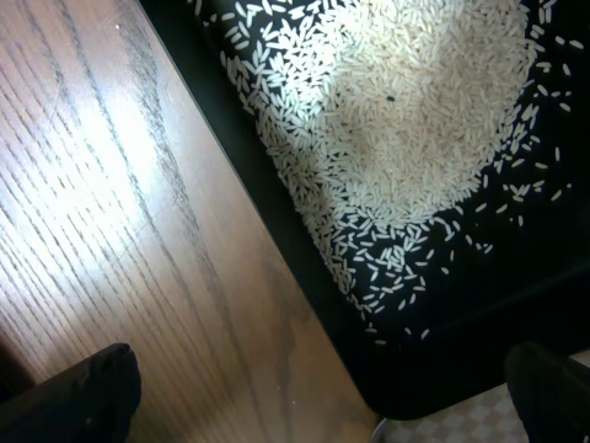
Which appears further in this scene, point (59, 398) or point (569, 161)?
point (569, 161)

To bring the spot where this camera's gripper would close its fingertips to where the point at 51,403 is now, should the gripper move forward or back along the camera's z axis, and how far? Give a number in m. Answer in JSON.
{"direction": "back", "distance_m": 0.022}

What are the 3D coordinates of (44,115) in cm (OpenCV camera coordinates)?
(-10.7, -4.6, 17.7)

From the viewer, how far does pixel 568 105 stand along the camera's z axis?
179 millimetres

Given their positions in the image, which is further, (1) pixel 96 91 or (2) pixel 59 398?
(1) pixel 96 91

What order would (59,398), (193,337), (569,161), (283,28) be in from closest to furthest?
(59,398)
(283,28)
(569,161)
(193,337)

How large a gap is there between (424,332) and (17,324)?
0.220 metres

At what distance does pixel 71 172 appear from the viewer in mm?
187

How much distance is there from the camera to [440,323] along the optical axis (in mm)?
224

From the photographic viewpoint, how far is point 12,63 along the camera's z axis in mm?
169

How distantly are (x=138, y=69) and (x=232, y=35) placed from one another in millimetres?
43

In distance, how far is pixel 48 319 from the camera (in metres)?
0.216

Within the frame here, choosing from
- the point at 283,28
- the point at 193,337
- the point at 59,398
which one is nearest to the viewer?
the point at 59,398

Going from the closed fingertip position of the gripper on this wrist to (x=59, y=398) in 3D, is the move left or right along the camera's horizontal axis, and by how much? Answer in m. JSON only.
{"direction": "left", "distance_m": 0.048}

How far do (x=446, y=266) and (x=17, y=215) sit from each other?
213 mm

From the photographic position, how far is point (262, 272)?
211 mm

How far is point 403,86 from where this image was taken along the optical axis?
17.3 centimetres

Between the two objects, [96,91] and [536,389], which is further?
[96,91]

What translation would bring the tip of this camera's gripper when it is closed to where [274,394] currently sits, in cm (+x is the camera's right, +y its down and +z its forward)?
(-1.7, 7.1, 14.7)

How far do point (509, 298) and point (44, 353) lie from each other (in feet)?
0.851

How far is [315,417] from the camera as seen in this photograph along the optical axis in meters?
0.251

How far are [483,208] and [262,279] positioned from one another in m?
0.120

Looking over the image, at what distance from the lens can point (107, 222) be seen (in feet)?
0.645

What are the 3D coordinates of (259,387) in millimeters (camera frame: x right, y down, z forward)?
(-20, 99, 239)

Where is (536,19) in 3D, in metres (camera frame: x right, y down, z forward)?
(0.104, -0.087, 0.164)

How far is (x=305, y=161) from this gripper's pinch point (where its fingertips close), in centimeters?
10.9

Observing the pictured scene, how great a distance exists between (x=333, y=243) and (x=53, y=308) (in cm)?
14.9
